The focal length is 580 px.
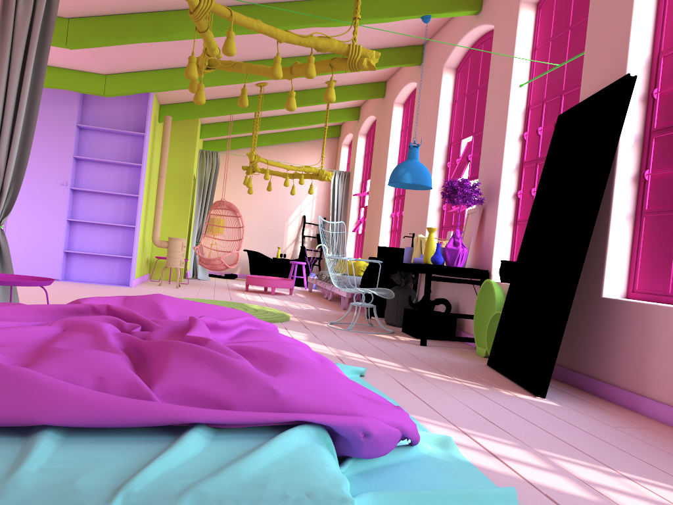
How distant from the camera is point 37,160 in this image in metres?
8.52

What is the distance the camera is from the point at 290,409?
1.87m

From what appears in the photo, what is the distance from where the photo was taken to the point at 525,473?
2365 mm

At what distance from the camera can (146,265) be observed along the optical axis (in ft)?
34.7

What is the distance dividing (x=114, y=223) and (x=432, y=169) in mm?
4789

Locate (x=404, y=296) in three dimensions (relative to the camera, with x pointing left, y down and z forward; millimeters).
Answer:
(-846, 468, 7245)

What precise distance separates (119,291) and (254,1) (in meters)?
4.24

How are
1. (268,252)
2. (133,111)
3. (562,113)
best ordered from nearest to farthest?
(562,113) < (133,111) < (268,252)

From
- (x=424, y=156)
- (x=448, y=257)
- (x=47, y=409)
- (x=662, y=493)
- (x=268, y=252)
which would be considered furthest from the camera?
(x=268, y=252)

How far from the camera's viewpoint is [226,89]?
9660mm

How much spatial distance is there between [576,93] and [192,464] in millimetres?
4865

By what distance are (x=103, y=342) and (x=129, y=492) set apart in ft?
2.75

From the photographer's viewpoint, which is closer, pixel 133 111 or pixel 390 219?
pixel 133 111

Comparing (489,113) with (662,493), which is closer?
(662,493)

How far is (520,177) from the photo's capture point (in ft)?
19.6

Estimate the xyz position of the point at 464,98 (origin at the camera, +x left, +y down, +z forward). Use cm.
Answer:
(-168, -211, 767)

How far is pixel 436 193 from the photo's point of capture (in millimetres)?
7981

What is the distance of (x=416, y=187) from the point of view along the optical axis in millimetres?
7045

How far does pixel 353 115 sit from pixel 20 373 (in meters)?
11.8

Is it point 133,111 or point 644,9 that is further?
point 133,111

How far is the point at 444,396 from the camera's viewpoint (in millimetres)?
3603

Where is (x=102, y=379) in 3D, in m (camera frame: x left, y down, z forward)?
(0.69, 0.35, 1.71)

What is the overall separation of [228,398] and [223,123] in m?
11.1
